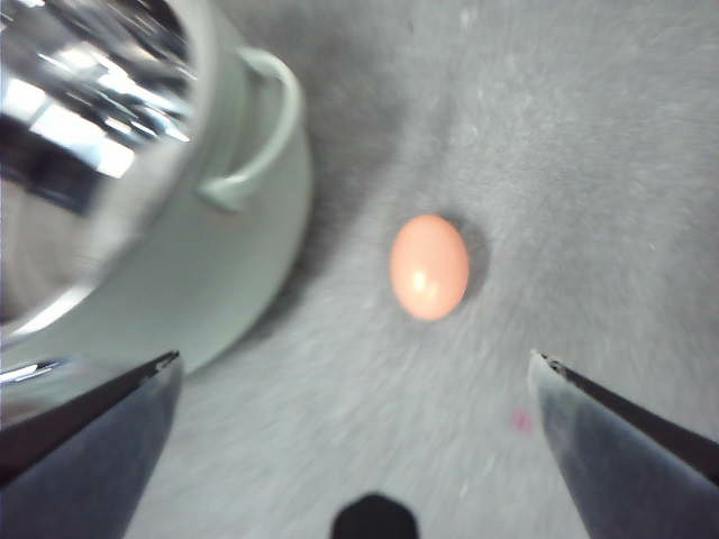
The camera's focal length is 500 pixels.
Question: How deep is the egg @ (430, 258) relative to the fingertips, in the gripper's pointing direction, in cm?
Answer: Roughly 13.8 cm ahead of the tips.

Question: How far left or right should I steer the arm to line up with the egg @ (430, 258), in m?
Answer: It's 0.034 m right.

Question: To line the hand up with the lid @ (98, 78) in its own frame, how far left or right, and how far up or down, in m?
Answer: Move the gripper 0.168 m left and 0.068 m up.

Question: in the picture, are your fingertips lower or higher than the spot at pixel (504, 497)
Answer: In the picture, the fingertips appear higher than the spot at pixel (504, 497).

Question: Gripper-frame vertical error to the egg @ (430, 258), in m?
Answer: You'd move 0.020 m down.

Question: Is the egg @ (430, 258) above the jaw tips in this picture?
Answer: Yes.

